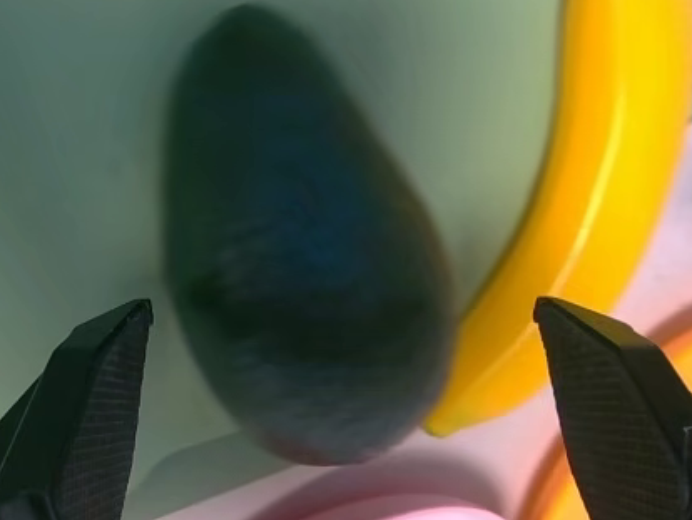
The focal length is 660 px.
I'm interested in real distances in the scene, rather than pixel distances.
Measured point to point, pixel (325, 69) and pixel (682, 485) are 4.1 inches apart.
Measured point to point, pixel (589, 183) and pixel (532, 403) are 3.7 inches apart.
Measured point to point, pixel (229, 15) and pixel (634, 244) are 5.3 inches apart.
In camera coordinates, pixel (657, 231) has a depth of 9.7 inches.
Comparing how far pixel (325, 69) and pixel (682, 485) are from the camera, the nearer is pixel (682, 485).
The depth at pixel (532, 403) is 9.8 inches.
